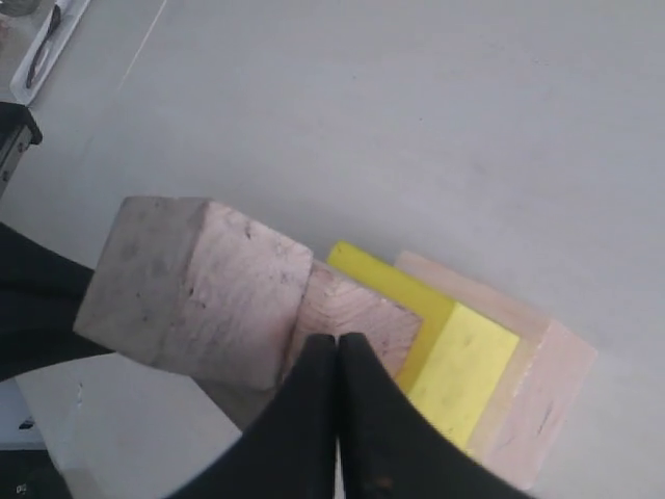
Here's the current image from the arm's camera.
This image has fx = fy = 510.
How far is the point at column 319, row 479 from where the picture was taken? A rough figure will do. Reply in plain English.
Maybe 6 centimeters.
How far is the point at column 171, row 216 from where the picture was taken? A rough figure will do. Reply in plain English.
Maybe 12 centimeters.
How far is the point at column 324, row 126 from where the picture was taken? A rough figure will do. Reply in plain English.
Maybe 45 centimeters.
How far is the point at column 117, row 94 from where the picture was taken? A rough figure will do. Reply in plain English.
Maybe 75 centimeters.
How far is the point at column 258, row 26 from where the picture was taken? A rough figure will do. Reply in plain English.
Maybe 57 centimeters.
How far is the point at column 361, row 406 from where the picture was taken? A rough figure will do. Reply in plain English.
Maybe 8 centimeters.
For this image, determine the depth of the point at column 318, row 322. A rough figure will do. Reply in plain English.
It's roughly 14 centimeters from the lens.
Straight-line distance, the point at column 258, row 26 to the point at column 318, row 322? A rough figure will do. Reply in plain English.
It's about 51 centimeters.
